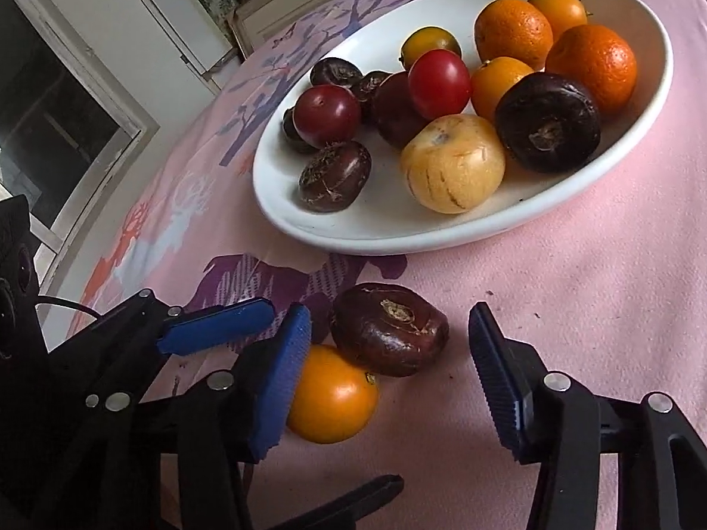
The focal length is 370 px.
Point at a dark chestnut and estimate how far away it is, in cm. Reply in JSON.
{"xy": [388, 329], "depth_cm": 11.5}
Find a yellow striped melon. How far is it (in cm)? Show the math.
Pixel: (453, 163)
Endpoints: (408, 187), (499, 142)
Apparent size = sqrt((499 - 408)**2 + (187 - 142)**2) = 102 px
Actual size ~ 3.9 cm
Depth = focal length * actual size / apparent size = 370 * 3.9 / 102 = 14.1 cm
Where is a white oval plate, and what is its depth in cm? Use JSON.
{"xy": [651, 98], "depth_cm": 10.4}
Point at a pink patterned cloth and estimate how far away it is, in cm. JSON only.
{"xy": [687, 288], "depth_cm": 9.3}
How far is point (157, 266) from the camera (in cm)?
29.3
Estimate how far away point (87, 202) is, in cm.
100.2
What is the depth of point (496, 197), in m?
0.146
